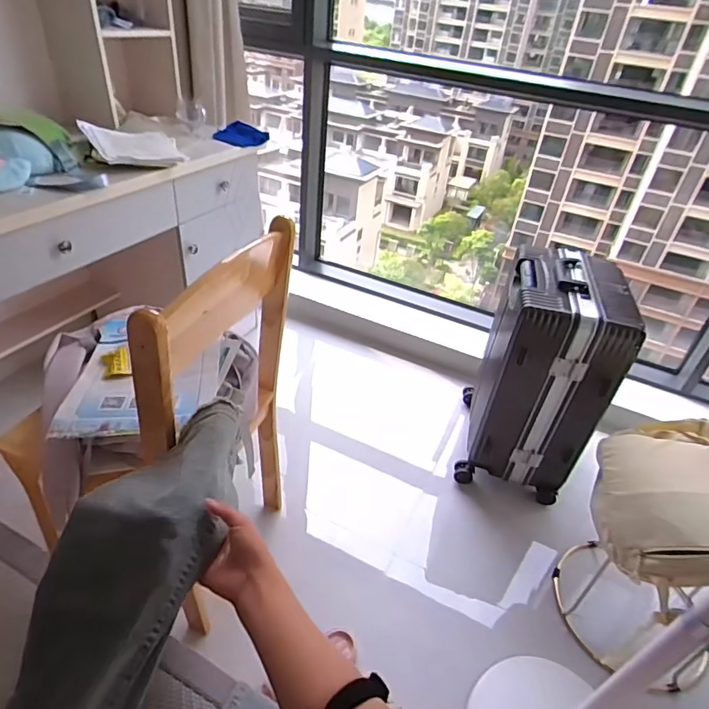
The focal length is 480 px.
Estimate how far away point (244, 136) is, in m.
1.569
